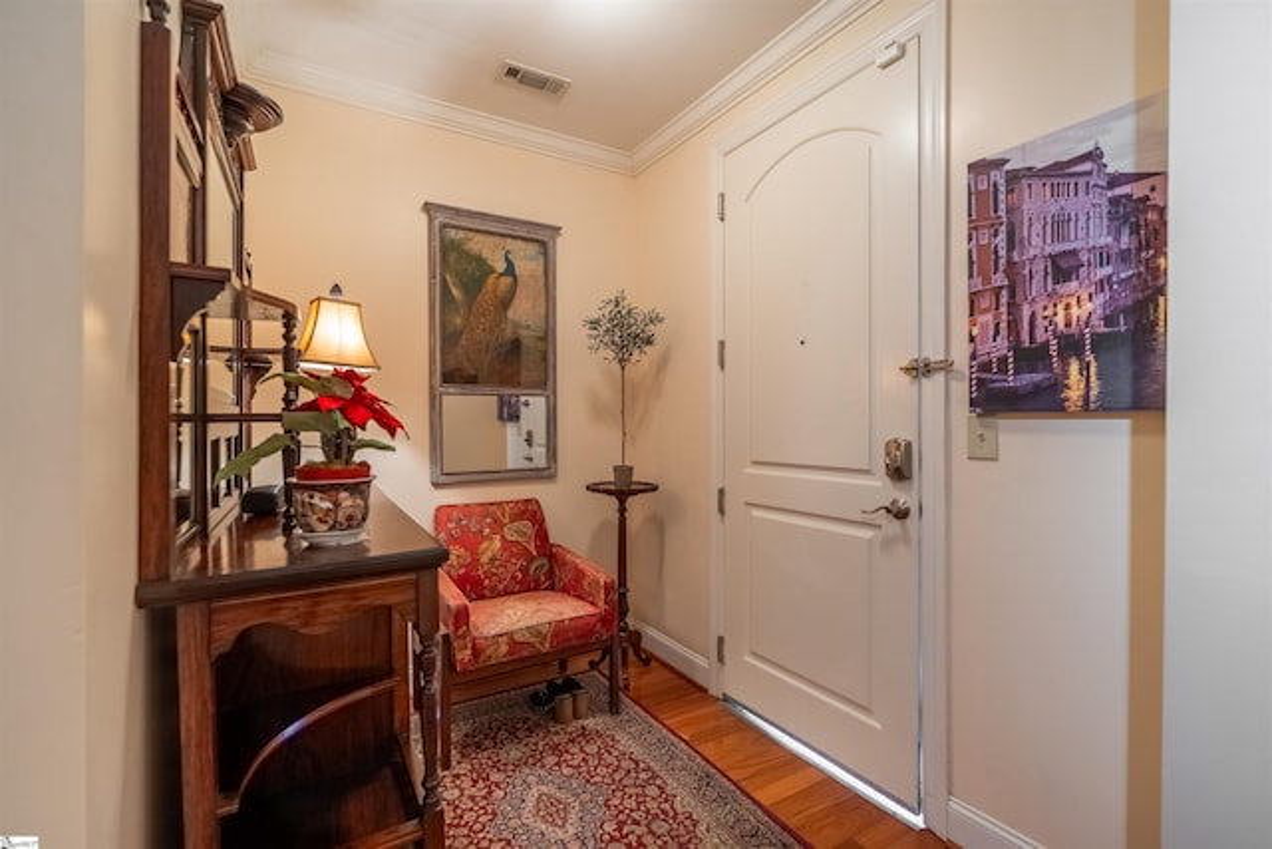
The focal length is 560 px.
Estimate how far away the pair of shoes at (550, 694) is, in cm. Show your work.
Endpoints: (532, 707), (577, 678)
Actual span ≈ 22.6 cm
Apparent span = √((577 - 532)² + (707 - 678)²) = 54 px
Depth = focal length × actual span / apparent span = 560 × 22.6 / 54 = 234.4 cm
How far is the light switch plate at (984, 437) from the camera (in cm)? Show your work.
Endpoints: (983, 416), (983, 461)
Actual span ≈ 12.6 cm
Apparent span = 461 - 416 = 45 px
Depth = focal length × actual span / apparent span = 560 × 12.6 / 45 = 156.8 cm
